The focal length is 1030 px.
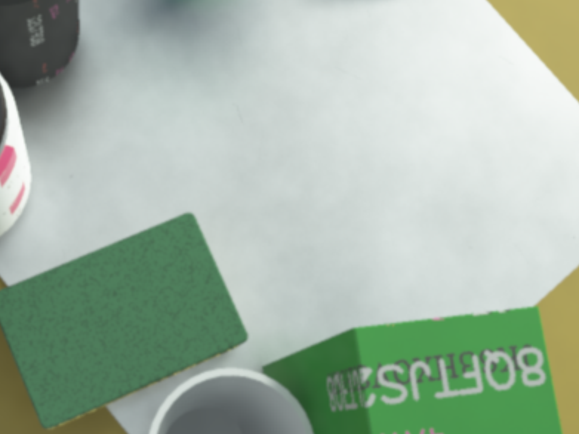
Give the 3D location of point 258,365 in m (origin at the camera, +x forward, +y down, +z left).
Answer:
(0.556, 0.080, 0.017)

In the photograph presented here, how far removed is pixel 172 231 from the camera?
1.728ft

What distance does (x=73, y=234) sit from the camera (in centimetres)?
55.2

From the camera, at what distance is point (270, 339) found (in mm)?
560

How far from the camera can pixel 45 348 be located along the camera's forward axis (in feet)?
1.647

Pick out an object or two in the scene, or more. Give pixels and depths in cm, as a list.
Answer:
- box (433, 425): 36.2 cm

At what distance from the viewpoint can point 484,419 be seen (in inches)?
14.40

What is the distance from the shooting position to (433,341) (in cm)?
36.8

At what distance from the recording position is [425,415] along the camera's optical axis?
362mm

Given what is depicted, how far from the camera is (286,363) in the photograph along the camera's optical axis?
1.602ft
